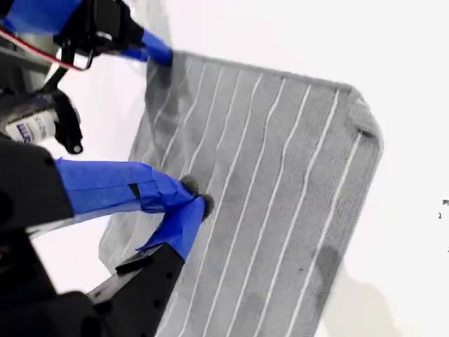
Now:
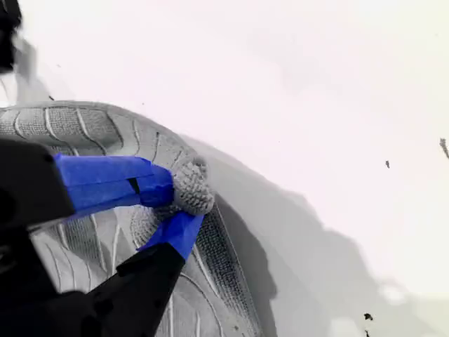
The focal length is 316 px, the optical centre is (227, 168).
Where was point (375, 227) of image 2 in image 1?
out of view
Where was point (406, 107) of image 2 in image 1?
out of view
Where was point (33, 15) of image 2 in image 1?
out of view
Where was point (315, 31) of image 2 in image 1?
out of view
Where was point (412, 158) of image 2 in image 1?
out of view
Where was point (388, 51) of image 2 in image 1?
out of view
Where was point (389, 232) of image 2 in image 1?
out of view
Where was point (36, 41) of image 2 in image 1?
out of view
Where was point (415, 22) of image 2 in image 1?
out of view
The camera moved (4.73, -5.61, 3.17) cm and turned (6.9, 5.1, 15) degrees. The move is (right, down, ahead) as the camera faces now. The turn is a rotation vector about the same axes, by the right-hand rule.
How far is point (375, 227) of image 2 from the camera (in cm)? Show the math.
Match in image 1: out of view, so can't triangulate
Depth by eye ≈ 14.8 cm
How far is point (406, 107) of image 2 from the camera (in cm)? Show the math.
Match in image 1: out of view, so can't triangulate
Depth by eye ≈ 13.9 cm
